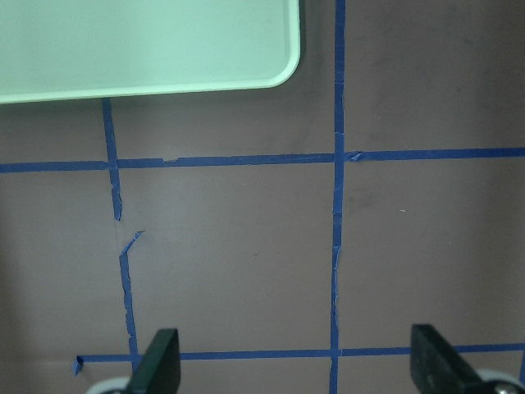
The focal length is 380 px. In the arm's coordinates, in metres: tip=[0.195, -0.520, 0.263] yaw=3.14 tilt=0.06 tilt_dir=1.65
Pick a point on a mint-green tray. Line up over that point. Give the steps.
Mint-green tray: at (66, 48)
Where the gripper would land: (275, 211)
Gap right in the image ≈ -0.207 m
Gap up in the image ≈ 0.176 m
Image right, in the arm's axes = (cos(yaw), sin(yaw)) = (cos(3.14), sin(3.14)) = (-1.000, 0.002)
Image up, in the arm's axes = (-sin(yaw), cos(yaw)) = (-0.002, -1.000)
Move = gap right × image right + gap up × image up = -0.207 × (-1.000, 0.002) + 0.176 × (-0.002, -1.000) = (0.207, -0.176) m
Goal = tip + move = (0.195, -0.520) + (0.207, -0.176) = (0.402, -0.696) m
Length of the move = √(0.207² + (-0.176)²) = 0.272 m
Lined up to begin with (within 0.02 m)? 0.272 ≥ 0.02, so no
